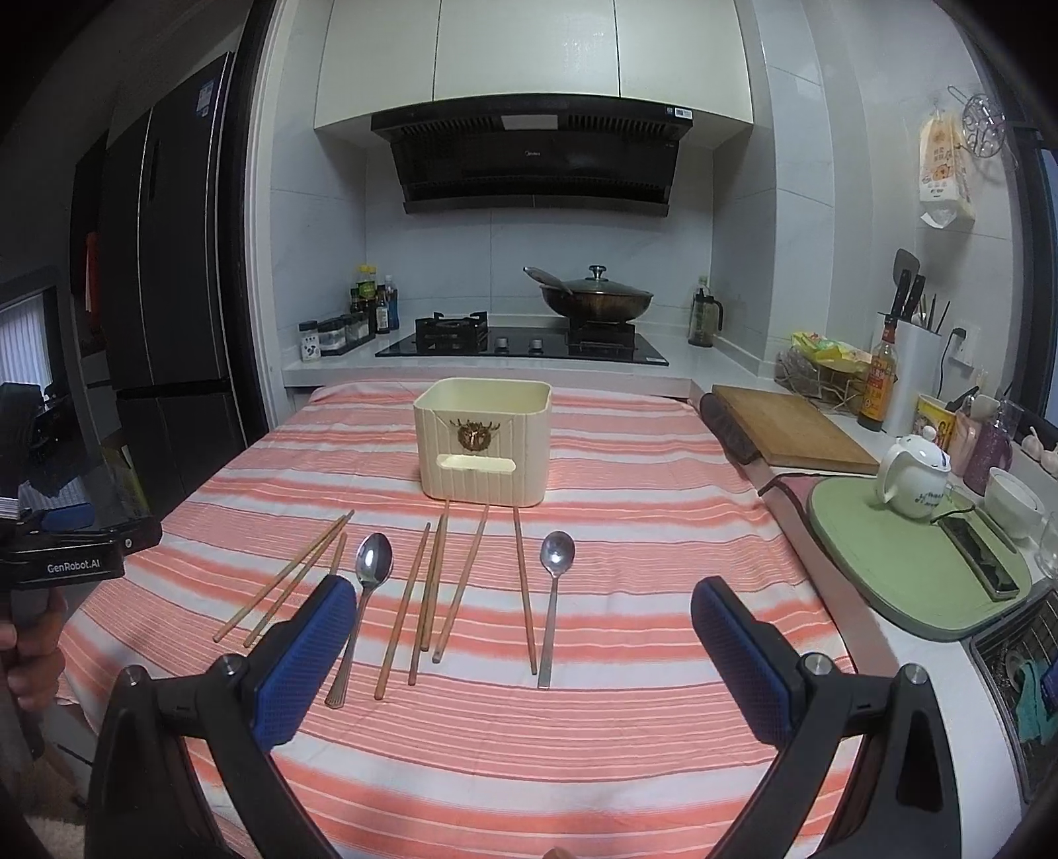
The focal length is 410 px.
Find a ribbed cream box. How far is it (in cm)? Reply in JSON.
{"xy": [483, 433], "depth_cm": 46.0}
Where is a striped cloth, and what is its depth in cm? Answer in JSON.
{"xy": [637, 756], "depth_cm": 21.7}
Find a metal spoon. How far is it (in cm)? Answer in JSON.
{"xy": [376, 553], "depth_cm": 38.9}
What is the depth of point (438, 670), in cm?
28.8
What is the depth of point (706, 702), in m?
0.252
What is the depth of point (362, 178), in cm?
114.3
